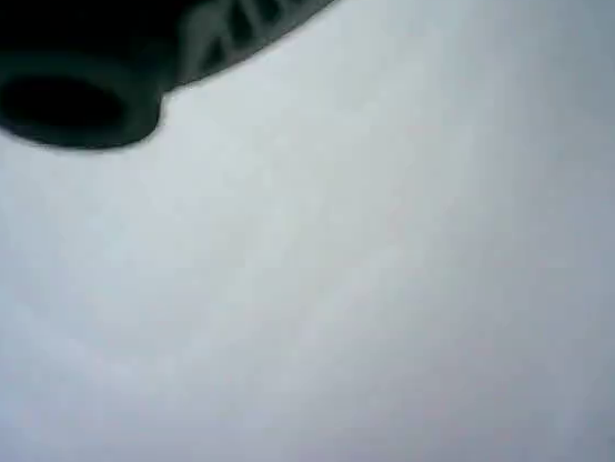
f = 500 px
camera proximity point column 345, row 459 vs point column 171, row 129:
point column 171, row 129
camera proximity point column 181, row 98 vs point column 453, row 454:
point column 181, row 98
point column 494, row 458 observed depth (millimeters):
276
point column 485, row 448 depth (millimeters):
274
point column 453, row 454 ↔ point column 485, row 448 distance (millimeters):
18
